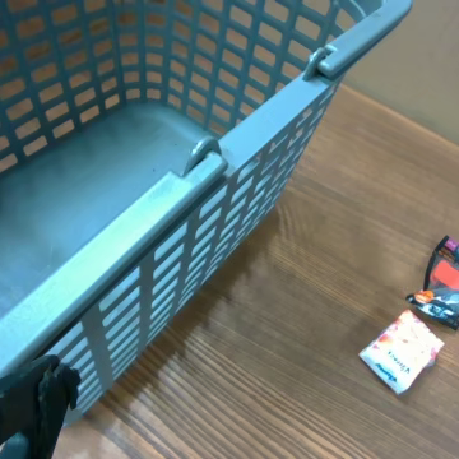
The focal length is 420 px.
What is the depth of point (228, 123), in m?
0.503
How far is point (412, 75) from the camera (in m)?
0.658
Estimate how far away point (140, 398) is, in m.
0.363
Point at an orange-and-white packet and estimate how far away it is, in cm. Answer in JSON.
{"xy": [400, 352], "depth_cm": 40.9}
